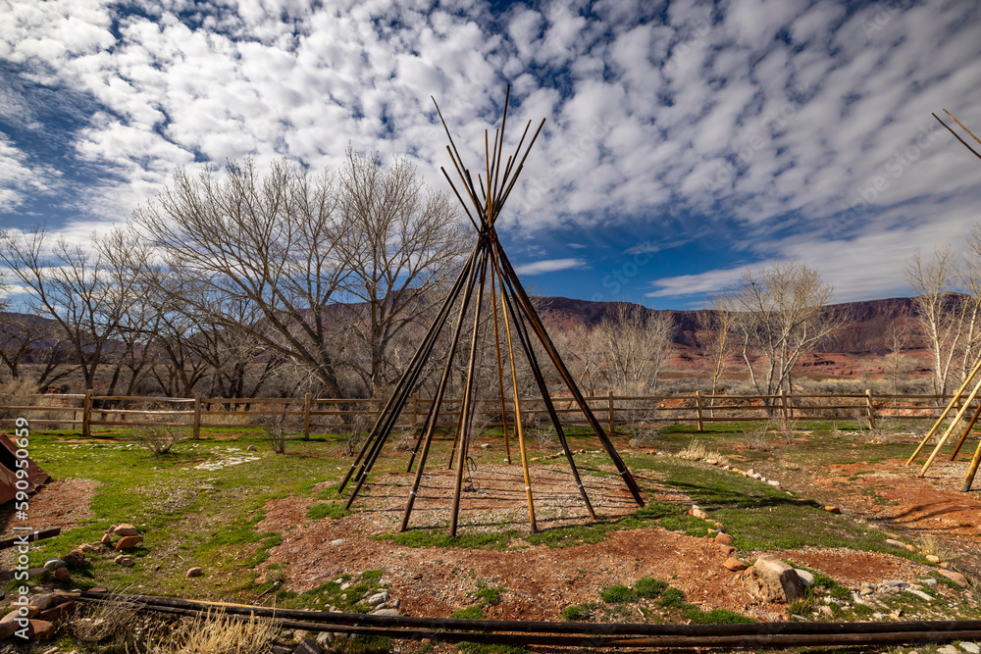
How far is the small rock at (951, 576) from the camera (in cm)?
369.7
